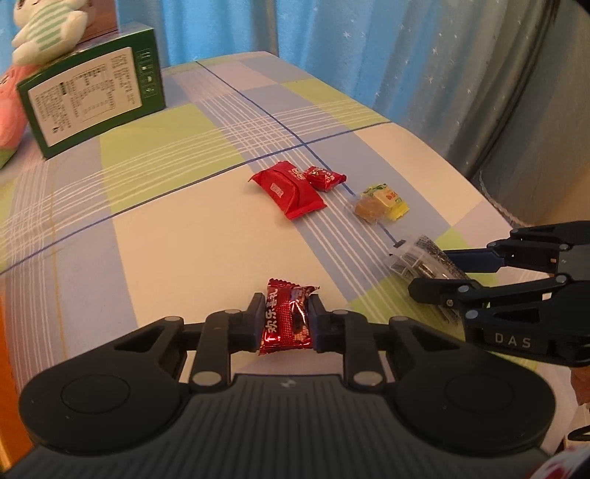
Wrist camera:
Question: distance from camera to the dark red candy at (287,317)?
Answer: 5.9 in.

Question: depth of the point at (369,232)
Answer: Around 9.3 in.

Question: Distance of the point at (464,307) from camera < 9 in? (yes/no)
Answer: yes

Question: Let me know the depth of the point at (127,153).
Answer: Somewhere near 10.8 in.

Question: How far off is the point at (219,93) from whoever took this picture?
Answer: Roughly 14.9 in.

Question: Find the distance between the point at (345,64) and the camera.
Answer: Maybe 25.8 in.

